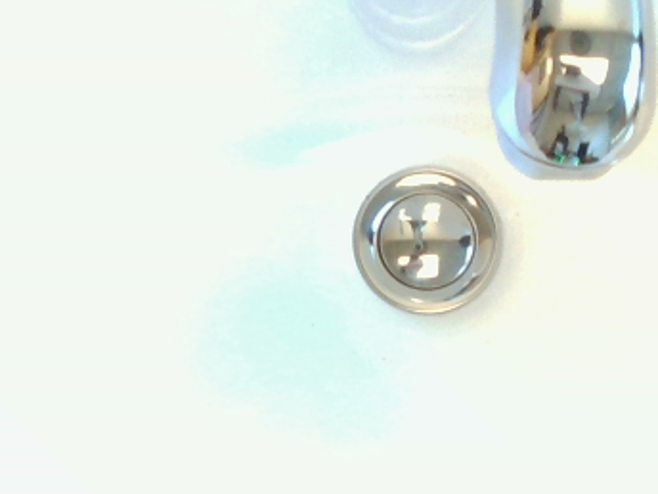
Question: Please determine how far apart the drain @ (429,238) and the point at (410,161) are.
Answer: Roughly 35 mm.

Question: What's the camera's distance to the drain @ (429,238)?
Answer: Maybe 484 mm.

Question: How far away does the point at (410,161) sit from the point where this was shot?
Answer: Depth: 494 mm.

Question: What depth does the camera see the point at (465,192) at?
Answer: Approximately 489 mm.

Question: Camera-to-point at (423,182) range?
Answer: It's roughly 491 mm from the lens.

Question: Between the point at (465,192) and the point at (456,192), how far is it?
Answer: I get 4 mm.

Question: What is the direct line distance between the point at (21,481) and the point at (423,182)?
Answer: roughly 209 mm

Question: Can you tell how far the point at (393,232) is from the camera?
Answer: Its depth is about 485 mm.

